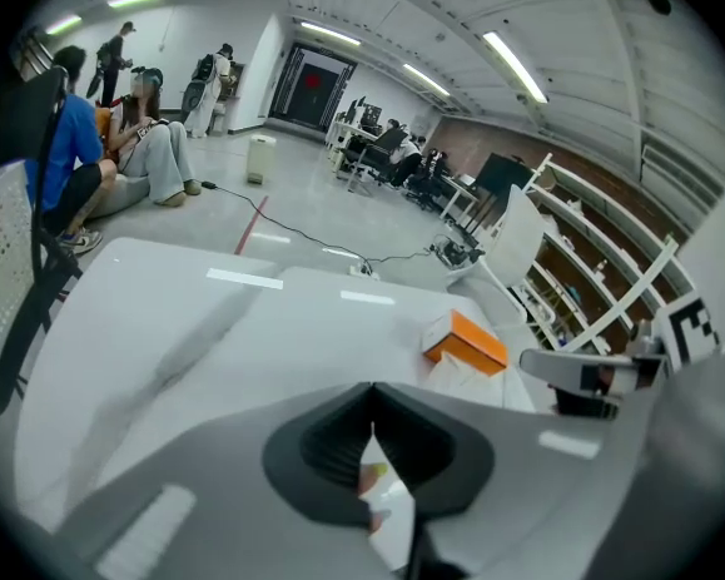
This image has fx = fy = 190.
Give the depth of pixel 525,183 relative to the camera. 223cm
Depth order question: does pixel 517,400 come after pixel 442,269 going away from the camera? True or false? false
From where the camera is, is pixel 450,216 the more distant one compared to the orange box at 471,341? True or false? true
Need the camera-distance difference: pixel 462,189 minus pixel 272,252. 216cm
